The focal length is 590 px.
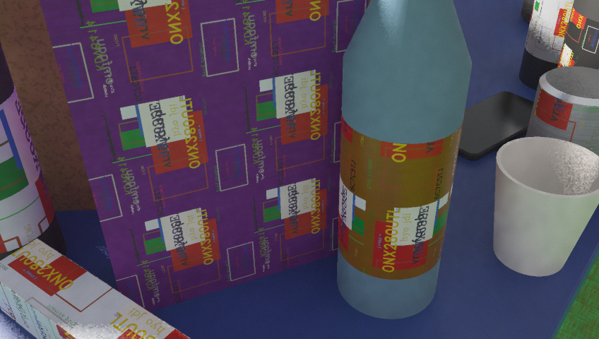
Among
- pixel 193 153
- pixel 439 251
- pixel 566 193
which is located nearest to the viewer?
pixel 193 153

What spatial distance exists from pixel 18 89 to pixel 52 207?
0.321 ft

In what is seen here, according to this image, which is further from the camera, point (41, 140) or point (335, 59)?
point (41, 140)

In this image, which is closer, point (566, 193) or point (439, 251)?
point (439, 251)

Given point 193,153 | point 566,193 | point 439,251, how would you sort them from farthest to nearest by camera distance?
point 566,193 → point 439,251 → point 193,153

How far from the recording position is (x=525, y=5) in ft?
2.936

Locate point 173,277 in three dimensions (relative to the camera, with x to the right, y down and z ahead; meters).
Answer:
(-0.092, 0.079, 0.426)

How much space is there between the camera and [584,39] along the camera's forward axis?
0.495m

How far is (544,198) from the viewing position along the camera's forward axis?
1.330ft

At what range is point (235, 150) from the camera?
389 millimetres

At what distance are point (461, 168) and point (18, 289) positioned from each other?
405 mm

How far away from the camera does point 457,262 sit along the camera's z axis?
47.3 cm

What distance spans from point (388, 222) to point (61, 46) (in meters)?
0.218

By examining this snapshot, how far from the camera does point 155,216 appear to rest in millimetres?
392

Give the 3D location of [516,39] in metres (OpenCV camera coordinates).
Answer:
(0.313, -0.188, 0.848)

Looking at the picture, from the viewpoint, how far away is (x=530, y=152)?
46.8 cm

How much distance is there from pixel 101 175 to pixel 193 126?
0.210 ft

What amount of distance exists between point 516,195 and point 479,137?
203 mm

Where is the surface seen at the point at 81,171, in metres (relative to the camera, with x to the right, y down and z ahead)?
(-0.190, 0.002, 0.513)

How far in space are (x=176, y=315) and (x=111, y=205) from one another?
10.6 centimetres

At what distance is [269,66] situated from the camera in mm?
366

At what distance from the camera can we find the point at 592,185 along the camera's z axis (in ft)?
1.449

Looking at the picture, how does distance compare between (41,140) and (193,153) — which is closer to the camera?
(193,153)
